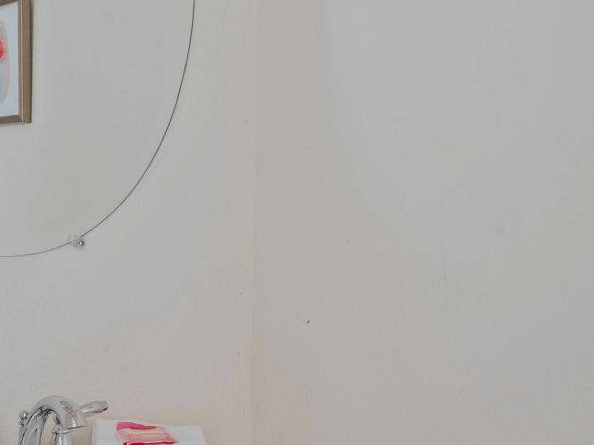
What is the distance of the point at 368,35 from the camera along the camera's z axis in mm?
1402

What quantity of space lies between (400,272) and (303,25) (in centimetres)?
48

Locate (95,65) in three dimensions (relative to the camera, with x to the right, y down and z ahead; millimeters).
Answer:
(-301, -236, 1407)

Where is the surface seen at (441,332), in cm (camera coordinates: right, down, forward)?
(21, 16, 126)

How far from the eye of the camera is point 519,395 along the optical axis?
1154mm

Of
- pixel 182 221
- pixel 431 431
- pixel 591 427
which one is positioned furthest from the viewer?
pixel 182 221

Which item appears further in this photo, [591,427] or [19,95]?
[19,95]

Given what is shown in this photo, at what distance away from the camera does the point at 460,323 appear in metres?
1.23

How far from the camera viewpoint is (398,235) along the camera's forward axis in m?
1.33

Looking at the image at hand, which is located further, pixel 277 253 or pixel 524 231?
pixel 277 253

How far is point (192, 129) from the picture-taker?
153 cm

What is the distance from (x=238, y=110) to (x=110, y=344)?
470mm

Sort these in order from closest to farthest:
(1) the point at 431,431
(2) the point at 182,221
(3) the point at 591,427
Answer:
1. (3) the point at 591,427
2. (1) the point at 431,431
3. (2) the point at 182,221

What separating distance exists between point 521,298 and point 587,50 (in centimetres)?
33

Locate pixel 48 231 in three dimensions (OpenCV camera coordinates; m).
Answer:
(-0.36, 0.02, 1.34)

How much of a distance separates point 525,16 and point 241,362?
2.53 ft

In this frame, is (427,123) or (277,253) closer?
(427,123)

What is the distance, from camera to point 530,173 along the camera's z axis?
1161mm

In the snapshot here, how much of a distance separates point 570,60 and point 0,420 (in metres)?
0.92

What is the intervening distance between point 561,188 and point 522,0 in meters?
0.27

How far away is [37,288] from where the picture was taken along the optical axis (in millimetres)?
1332

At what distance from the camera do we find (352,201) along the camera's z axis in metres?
1.41

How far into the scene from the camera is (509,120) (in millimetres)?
1190
